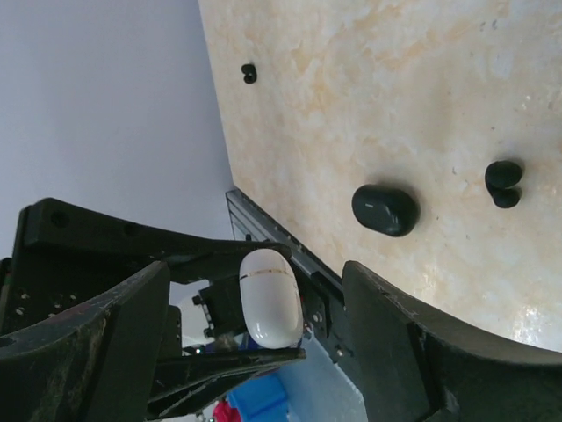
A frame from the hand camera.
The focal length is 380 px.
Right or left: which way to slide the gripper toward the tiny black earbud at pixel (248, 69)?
Going by the photo, left.
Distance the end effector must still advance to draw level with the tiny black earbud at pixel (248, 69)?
38.0 cm in the pointing direction.
